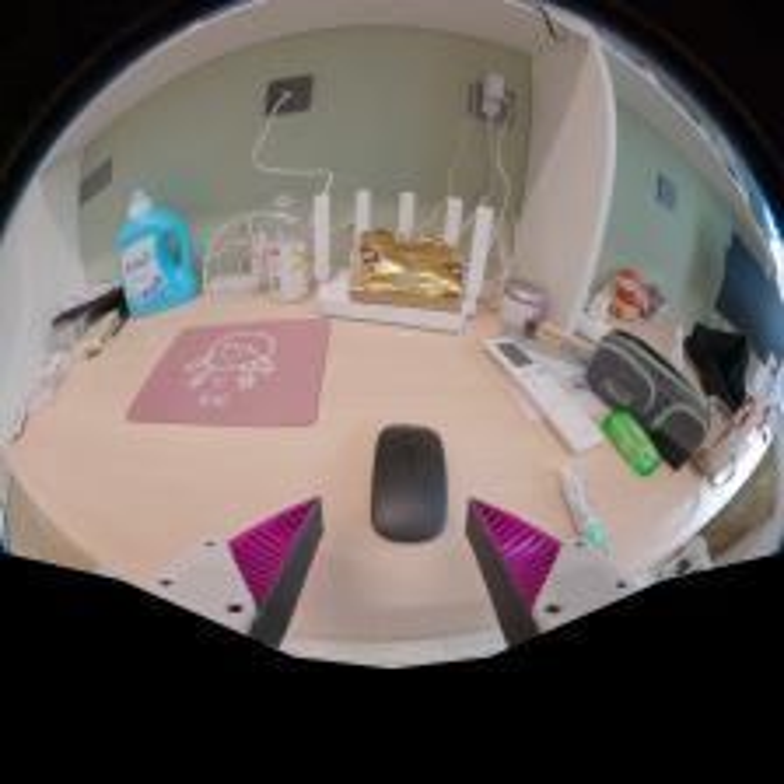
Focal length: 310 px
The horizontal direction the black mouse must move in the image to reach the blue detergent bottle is left.
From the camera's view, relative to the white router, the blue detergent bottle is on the left.
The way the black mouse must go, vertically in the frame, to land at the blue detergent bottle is up.
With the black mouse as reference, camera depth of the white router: farther.
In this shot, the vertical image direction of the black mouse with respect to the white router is down.
